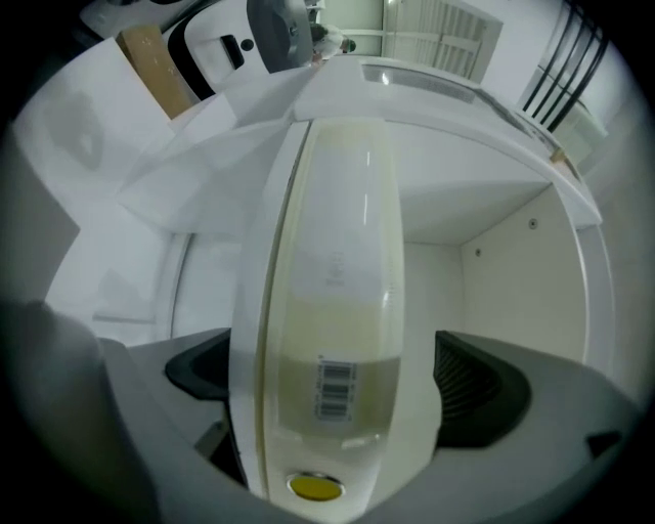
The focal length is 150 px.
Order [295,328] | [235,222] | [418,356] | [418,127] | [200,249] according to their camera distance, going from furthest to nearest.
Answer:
1. [200,249]
2. [235,222]
3. [418,356]
4. [418,127]
5. [295,328]

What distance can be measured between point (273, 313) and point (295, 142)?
107 mm

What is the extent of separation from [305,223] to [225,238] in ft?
1.273

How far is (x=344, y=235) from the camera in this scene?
6.8cm

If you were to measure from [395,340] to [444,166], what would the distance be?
6.79 inches

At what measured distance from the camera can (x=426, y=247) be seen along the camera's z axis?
28.8 centimetres

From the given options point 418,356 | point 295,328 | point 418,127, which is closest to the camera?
point 295,328

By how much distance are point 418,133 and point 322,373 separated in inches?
7.02

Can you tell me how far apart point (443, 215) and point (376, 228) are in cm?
20.5

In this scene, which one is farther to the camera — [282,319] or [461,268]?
[461,268]

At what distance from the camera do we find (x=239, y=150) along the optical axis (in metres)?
0.134

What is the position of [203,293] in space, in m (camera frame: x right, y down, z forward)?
(-0.326, 0.091, 0.330)

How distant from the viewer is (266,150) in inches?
5.33

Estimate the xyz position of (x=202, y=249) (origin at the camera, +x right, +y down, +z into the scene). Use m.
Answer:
(-0.357, -0.025, 0.362)

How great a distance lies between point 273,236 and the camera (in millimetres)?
70

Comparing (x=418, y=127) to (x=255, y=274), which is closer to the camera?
(x=255, y=274)

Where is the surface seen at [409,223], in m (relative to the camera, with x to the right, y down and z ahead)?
(0.133, -0.057, 0.235)

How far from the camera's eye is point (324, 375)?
50mm

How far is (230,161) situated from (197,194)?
120 mm

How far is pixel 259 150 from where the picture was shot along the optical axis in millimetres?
135

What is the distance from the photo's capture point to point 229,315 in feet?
1.007

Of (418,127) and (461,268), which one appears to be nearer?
(418,127)

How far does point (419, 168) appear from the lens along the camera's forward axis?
135 millimetres
